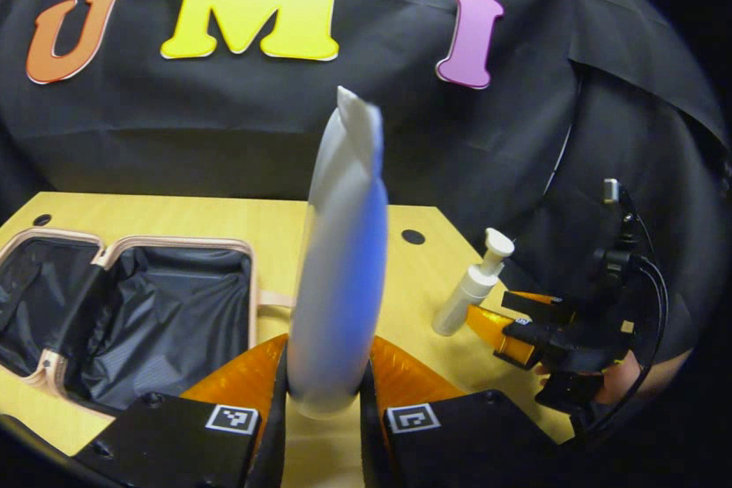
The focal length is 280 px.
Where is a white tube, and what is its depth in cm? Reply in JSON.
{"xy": [345, 226], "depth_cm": 7.1}
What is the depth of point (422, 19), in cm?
40.2
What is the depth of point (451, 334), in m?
0.33
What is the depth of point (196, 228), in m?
0.47
